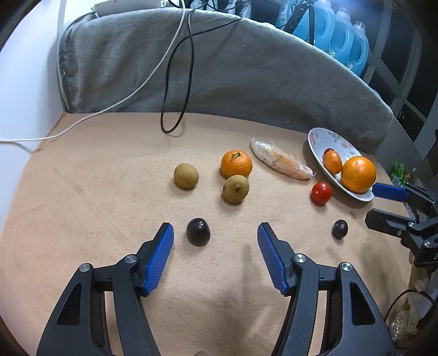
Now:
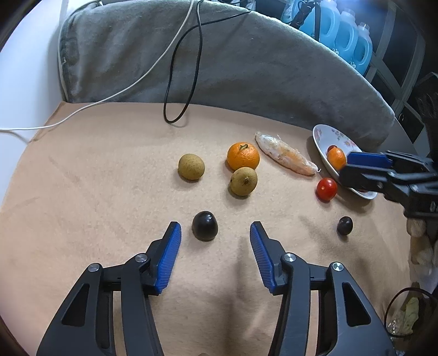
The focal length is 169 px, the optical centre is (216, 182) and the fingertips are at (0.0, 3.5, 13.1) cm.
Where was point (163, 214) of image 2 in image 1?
[159, 221]
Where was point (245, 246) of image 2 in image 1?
[237, 251]
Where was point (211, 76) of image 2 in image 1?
[206, 85]
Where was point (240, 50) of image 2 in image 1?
[233, 57]
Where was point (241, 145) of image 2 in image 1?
[233, 153]
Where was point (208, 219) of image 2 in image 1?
[200, 225]
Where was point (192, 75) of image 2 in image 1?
[186, 85]
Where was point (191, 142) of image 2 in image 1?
[187, 152]
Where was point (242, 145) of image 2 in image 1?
[234, 153]
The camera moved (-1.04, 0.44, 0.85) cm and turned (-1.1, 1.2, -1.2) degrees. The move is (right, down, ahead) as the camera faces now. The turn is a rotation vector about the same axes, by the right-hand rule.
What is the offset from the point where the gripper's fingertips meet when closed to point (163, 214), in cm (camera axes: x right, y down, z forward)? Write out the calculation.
In image 1: (159, 221)
Lens distortion: small
Without the rotation = (159, 221) rotated by (1.1, -1.2, 1.2) degrees = (155, 217)
Shift in x = 155 − 163 = -8 px, too small to triangulate
Depth by eye ≈ 13.9 cm
Right of the camera ≈ -4.6 cm
Down from the camera ≈ 2.8 cm
From the fingertips = (right, down, depth) − fingertips = (-4.6, 2.8, 13.9) − (0.0, 3.5, 13.1) = (-4.6, -0.7, 0.8) cm
Is that point where the fingertips would close? maybe
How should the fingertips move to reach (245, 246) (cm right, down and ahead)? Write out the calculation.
In image 1: (237, 251)
Lens distortion: small
Without the rotation = (237, 251) rotated by (1.1, -1.2, 1.2) degrees = (232, 247)
Shift in x = 232 − 245 = -13 px
Pixels from centre = 232 − 216 = 16 px
Depth = (focal length × move right − pixels from centre × move ahead) ÷ shift = (169 × (-1.04) − 16 × 0.85) ÷ (-13) = (-175.76 − 13.6) ÷ (-13) = -189.36 ÷ (-13) = 14.6 cm
Right of the camera ≈ 2.7 cm
Down from the camera ≈ 6.0 cm
From the fingertips = (right, down, depth) − fingertips = (2.7, 6.0, 14.6) − (0.0, 3.5, 13.1) = (2.7, 2.5, 1.5) cm
Is that point where the fingertips would close? no
